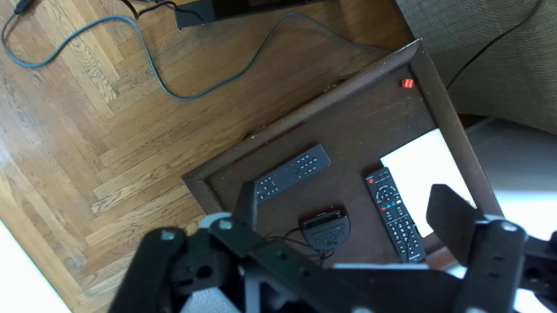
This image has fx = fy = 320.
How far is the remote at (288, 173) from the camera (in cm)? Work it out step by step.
Real span: about 4.5 cm
Edge pixels: (283, 163), (294, 183)
Apparent span = sqrt((294 - 283)^2 + (183 - 163)^2) = 23 px
Distance from the camera = focal length * real span / apparent span = 320 * 4.5 / 23 = 62.6 cm
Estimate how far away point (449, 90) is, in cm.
112.7
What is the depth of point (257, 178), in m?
0.630
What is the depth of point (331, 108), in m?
0.605
